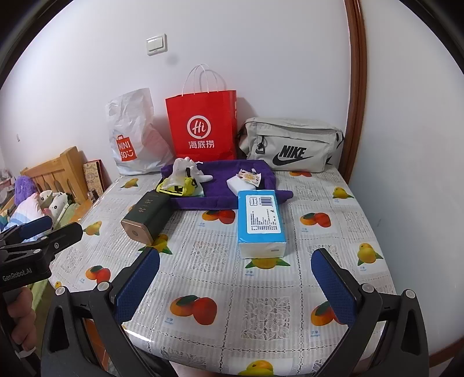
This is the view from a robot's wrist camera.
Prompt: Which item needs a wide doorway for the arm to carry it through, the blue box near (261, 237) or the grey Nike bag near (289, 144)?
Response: The grey Nike bag

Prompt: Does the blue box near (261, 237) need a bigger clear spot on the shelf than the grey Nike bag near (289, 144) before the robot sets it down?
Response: No

